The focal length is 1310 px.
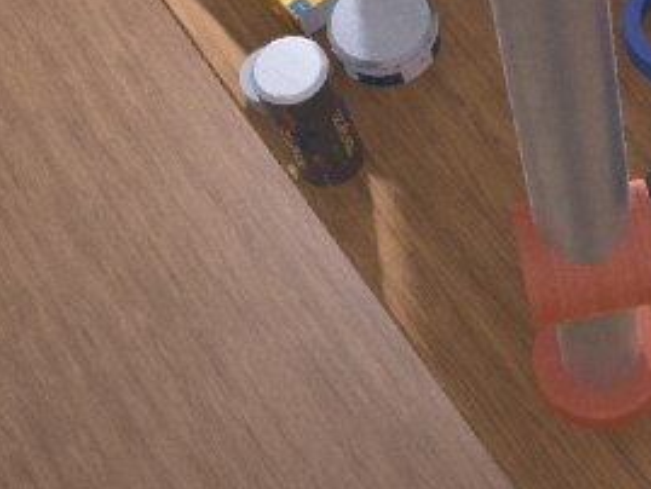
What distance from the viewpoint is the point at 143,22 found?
74.83 inches

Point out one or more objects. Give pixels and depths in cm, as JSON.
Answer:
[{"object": "can", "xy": [308, 112], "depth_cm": 90.4}]

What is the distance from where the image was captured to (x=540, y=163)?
0.639m

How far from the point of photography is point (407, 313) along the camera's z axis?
3.121 feet

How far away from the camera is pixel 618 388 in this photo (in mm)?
857
